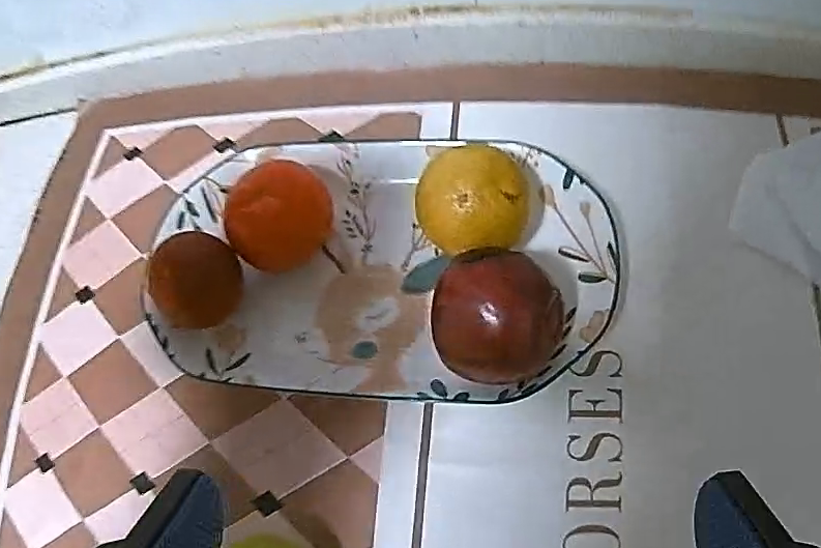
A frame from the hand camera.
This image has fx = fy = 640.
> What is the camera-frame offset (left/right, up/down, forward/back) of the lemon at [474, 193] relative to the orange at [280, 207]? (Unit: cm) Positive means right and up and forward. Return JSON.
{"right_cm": 11, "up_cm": 0, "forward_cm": -2}
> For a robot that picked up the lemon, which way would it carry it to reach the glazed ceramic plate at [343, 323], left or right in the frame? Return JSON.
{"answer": "left"}
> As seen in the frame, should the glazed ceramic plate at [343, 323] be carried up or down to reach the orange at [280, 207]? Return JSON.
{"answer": "up"}
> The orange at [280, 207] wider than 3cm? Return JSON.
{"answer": true}
